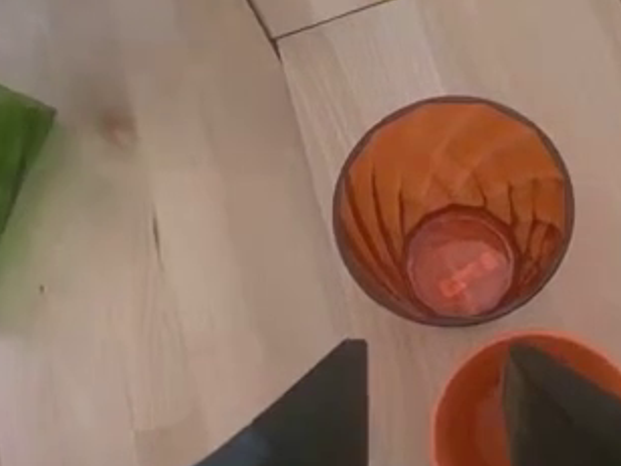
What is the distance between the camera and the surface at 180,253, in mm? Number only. 435
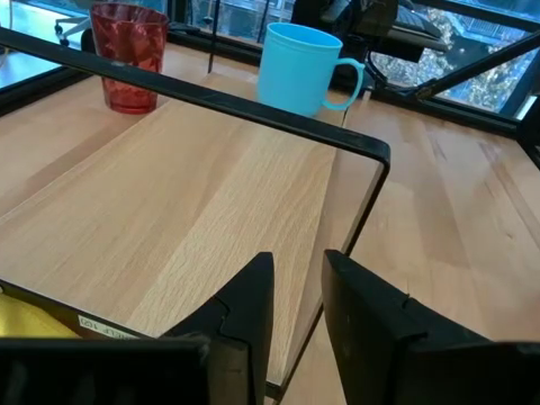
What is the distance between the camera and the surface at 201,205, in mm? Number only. 282
